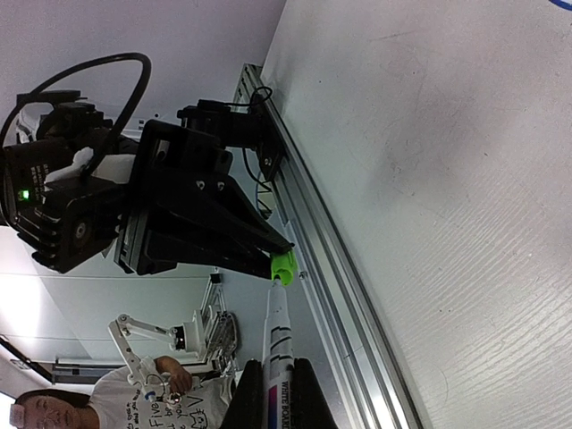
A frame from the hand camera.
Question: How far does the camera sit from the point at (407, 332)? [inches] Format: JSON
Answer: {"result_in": 9.8}

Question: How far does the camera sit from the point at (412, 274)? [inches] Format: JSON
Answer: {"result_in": 9.8}

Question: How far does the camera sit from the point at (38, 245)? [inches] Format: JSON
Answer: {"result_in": 3.9}

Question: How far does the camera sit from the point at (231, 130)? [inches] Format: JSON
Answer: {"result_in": 19.7}

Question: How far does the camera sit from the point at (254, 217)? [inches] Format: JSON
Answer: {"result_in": 7.6}

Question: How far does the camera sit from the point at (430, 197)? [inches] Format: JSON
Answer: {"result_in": 9.2}

